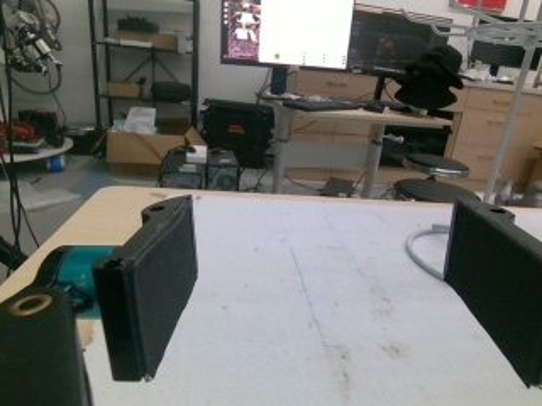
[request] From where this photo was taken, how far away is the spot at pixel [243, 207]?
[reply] I'd say 43.1 cm.
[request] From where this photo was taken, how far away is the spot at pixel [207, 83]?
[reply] I'd say 310.1 cm.
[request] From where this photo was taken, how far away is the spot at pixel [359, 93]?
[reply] I'd say 264.1 cm.
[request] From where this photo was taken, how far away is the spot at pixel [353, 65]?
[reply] I'd say 191.2 cm.
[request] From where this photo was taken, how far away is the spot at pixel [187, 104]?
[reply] I'd say 302.9 cm.
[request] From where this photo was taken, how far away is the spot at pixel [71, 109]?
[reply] I'd say 301.2 cm.
